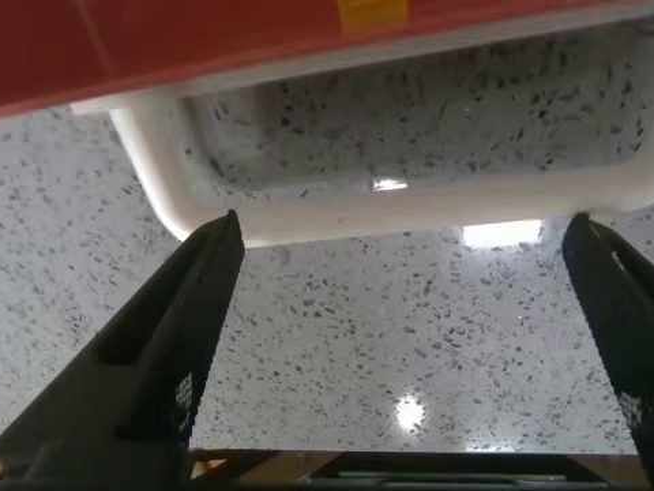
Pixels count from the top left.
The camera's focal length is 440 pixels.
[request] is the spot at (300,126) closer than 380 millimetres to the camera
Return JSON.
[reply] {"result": true}
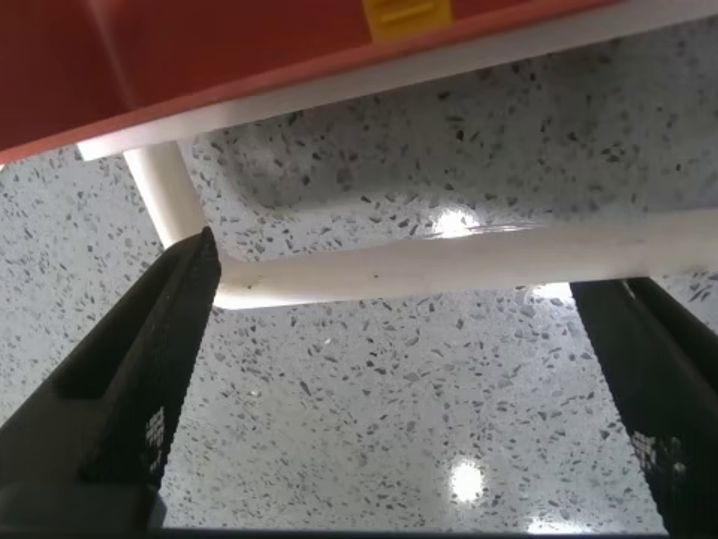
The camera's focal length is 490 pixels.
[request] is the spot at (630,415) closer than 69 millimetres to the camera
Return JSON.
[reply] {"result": false}
